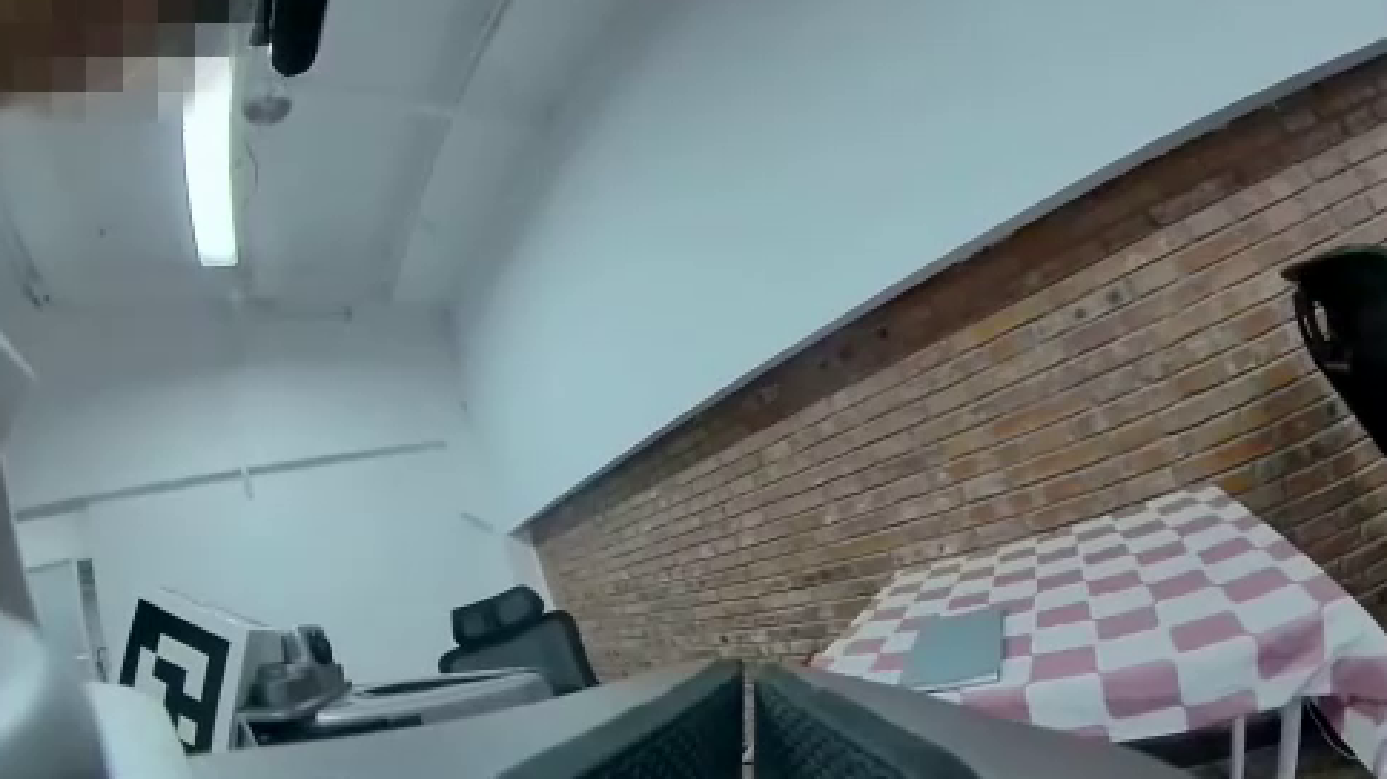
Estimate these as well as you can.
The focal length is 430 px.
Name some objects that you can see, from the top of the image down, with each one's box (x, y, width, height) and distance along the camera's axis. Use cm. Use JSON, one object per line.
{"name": "black office chair", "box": [438, 587, 161, 106], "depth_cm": 144.3}
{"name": "gray laptop", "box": [900, 607, 103, 83], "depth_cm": 57.9}

